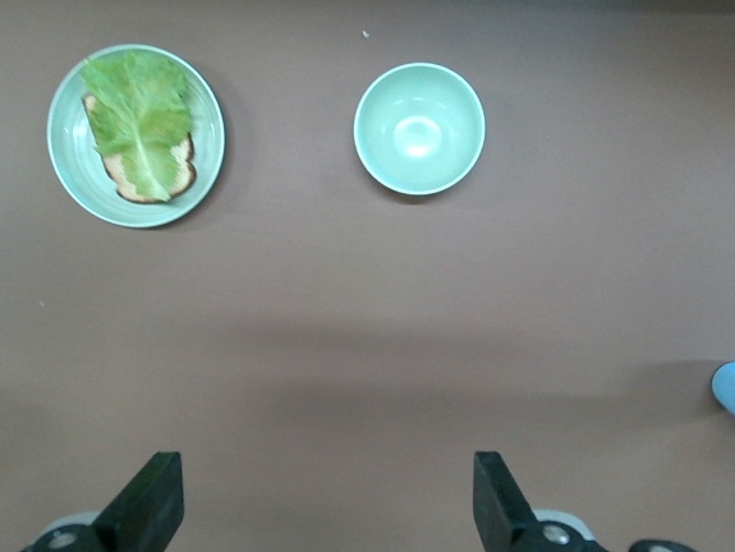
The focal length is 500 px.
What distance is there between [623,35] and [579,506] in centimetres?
54.8

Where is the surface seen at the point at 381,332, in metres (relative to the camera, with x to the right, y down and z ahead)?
(0.016, 0.067, 0.582)

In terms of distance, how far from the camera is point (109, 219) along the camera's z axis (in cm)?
55.5

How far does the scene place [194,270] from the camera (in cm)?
58.0

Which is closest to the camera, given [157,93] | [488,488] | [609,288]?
[488,488]

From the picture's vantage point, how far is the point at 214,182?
57.1 centimetres

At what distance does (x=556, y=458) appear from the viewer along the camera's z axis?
591 millimetres

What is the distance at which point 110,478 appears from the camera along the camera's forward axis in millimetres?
603

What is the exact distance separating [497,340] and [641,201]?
227 mm

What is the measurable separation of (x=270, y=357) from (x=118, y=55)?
382mm

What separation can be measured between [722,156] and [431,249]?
13.53 inches

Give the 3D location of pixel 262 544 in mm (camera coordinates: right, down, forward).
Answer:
(-129, 332, 606)

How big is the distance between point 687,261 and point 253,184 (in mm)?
506

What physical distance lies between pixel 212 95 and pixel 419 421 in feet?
1.449

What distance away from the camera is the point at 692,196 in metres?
0.563

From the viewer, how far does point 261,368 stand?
58.8cm

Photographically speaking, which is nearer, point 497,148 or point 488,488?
point 488,488

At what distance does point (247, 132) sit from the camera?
0.565 m

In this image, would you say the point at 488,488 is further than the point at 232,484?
No

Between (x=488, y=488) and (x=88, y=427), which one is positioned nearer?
(x=488, y=488)

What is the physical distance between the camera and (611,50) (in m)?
0.551

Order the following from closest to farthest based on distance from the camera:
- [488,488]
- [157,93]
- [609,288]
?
1. [488,488]
2. [157,93]
3. [609,288]

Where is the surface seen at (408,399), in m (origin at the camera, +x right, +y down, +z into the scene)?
(0.048, 0.146, 0.588)
